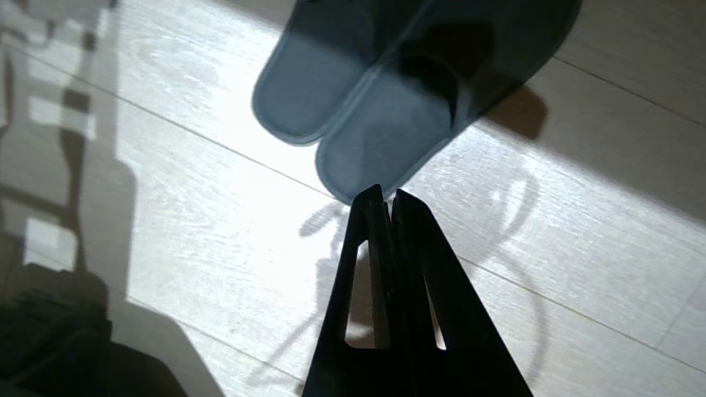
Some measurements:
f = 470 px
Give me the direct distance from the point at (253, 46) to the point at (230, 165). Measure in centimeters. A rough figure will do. I'd say 11cm.
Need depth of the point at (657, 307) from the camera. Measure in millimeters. 432mm from the camera.
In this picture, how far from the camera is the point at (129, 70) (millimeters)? Close to 460mm.
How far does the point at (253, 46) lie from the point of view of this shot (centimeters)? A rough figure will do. About 44cm from the camera.
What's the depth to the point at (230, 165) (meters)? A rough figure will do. Somewhere near 0.46m.
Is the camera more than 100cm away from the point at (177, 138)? No.
